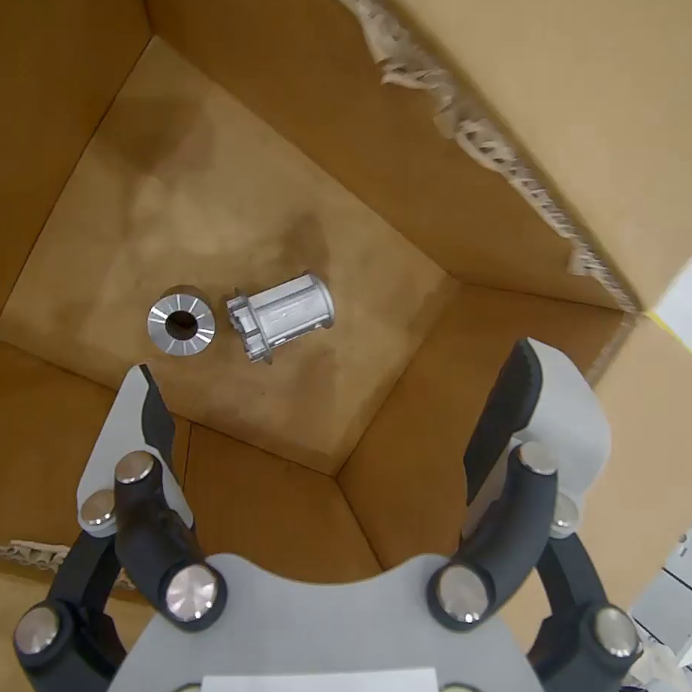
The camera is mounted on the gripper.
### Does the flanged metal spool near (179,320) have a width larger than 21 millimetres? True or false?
true

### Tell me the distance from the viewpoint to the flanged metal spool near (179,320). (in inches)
9.3 inches

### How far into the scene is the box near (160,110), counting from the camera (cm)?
23.1 centimetres

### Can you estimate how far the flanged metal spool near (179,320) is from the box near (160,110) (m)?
0.142 metres

